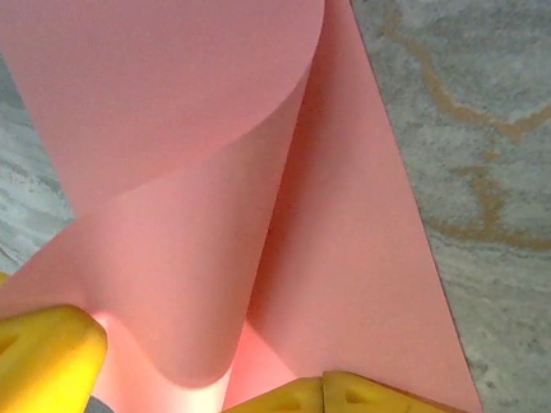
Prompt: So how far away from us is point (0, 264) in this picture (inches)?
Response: 8.0 in

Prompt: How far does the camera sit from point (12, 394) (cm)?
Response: 8.5 cm

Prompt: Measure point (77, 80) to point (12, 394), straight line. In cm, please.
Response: 7.1 cm

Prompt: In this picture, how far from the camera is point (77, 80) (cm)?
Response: 12.2 cm

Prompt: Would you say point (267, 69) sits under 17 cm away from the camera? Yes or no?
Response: Yes

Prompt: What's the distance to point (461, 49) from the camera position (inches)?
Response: 2.3 in

